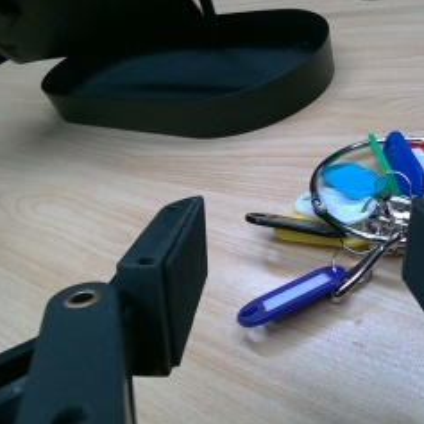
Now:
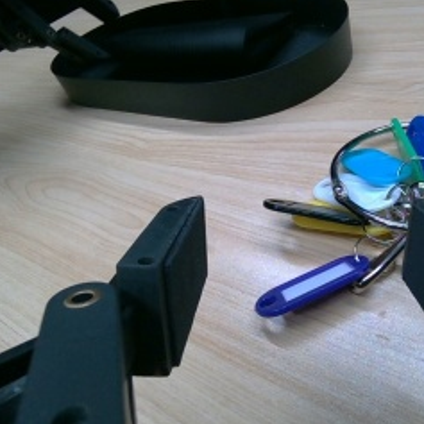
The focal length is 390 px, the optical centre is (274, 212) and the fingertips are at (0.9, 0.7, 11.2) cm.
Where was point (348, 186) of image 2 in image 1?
[327, 200]
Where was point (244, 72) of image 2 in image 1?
[230, 89]
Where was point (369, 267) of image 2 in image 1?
[345, 277]
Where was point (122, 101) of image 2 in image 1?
[110, 117]
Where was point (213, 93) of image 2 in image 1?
[200, 110]
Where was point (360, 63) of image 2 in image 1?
[341, 80]
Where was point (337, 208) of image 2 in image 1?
[315, 221]
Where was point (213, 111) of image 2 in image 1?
[200, 127]
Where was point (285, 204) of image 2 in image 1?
[266, 218]
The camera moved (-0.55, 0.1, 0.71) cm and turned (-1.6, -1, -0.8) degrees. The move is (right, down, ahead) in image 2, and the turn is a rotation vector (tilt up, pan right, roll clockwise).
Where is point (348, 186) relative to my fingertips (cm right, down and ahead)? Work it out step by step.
Match in image 1: (327, 200)
Lens distortion: small
Without the rotation = (327, 200) rotated by (1.6, 1, 0.8) degrees = (334, 190)
Disparity in x = 334 − 348 = -14 px
Pixels from centre = 334 − 274 = 60 px
Depth = (focal length × move right − pixels from centre × move ahead) / disparity = (390 × (-0.55) − 60 × 0.71) / (-14) = (-214.5 − 42.6) / (-14) = -257.1 / (-14) = 18.4 cm
Right of the camera = (x − centre x) × depth / focal length = (348 − 274) × 18.4 / 390 = 3.5 cm
Down from the camera = (y − centre y) × depth / focal length = (186 − 212) × 18.4 / 390 = -1.2 cm
Offset = (right, down, depth) − fingertips = (3.5, -1.2, 18.4) − (0.9, 0.7, 11.2) = (2.6, -1.9, 7.2) cm
Is that point where the fingertips would close? no
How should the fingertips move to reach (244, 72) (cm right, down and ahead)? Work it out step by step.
Match in image 1: (230, 89)
Lens distortion: small
Without the rotation = (230, 89) rotated by (1.6, 1, 0.8) degrees = (238, 77)
Disparity in x = 238 − 244 = -6 px, too small to triangulate
Depth by eye ≈ 30.1 cm
Right of the camera = (x − centre x) × depth / focal length = (244 − 274) × 30.1 / 390 = -2.3 cm
Down from the camera = (y − centre y) × depth / focal length = (72 − 212) × 30.1 / 390 = -10.8 cm
Offset = (right, down, depth) − fingertips = (-2.3, -10.8, 30.1) − (0.9, 0.7, 11.2) = (-3.2, -11.5, 18.9) cm
Is that point where the fingertips would close? no
